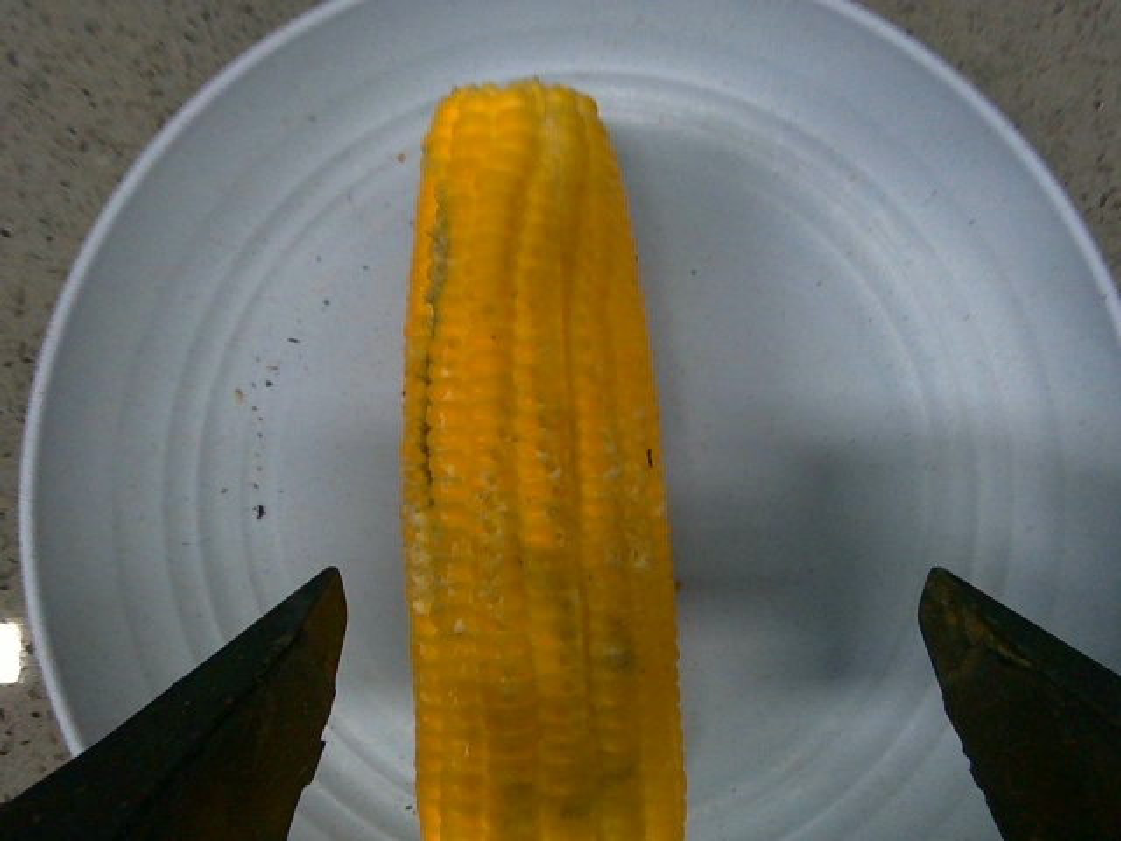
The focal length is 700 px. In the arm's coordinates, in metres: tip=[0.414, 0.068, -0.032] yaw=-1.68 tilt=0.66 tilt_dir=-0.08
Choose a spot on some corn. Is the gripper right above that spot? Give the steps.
Corn: pixel (535, 526)
Where the gripper would land: (611, 579)
Offset right in the image ≈ -0.012 m
Offset up in the image ≈ 0.008 m
Image right, in the arm's axes = (cos(yaw), sin(yaw)) = (cos(-1.68), sin(-1.68)) = (-0.109, -0.994)
Image up, in the arm's axes = (-sin(yaw), cos(yaw)) = (0.994, -0.109)
Move = offset right * image right + offset up * image up = -0.012 * (-0.109, -0.994) + 0.008 * (0.994, -0.109) = (0.009, 0.011) m
Target = tip + move = (0.414, 0.068) + (0.009, 0.011) = (0.423, 0.079) m
Distance to move = sqrt(0.009^2 + 0.011^2) = 0.014 m
Lined up (within 0.02 m)? 0.014 < 0.02, so yes
